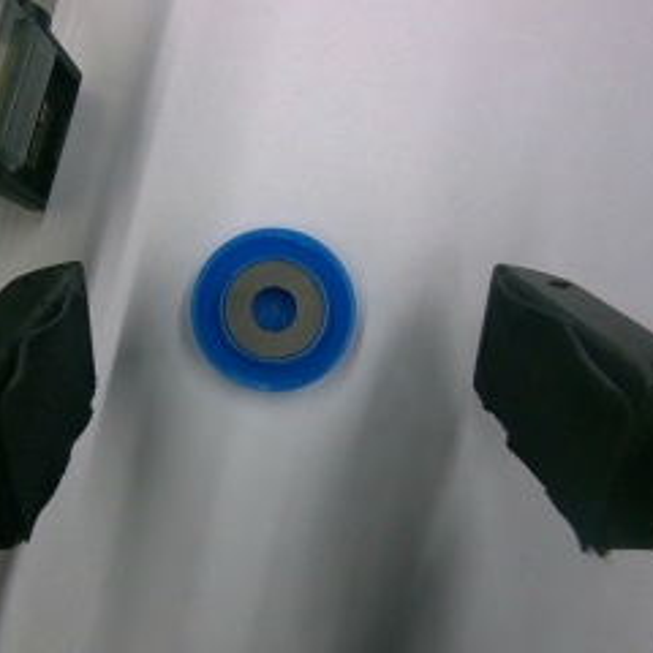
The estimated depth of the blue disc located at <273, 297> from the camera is 4 in.
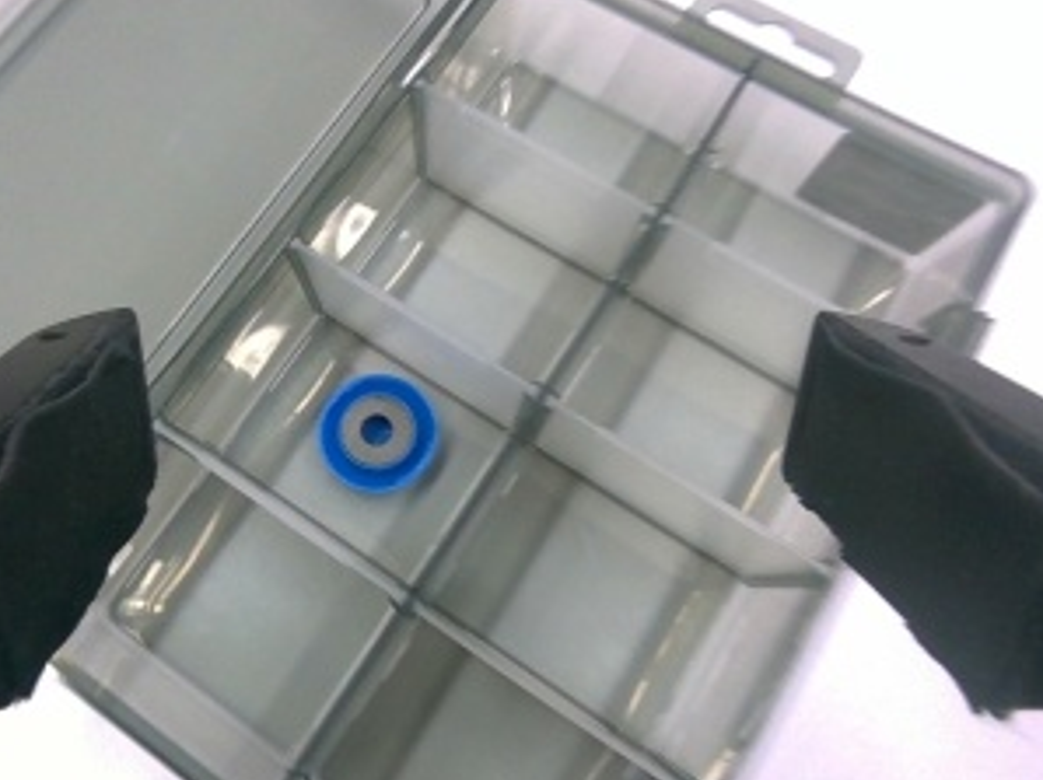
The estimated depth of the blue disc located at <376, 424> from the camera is 8 in.
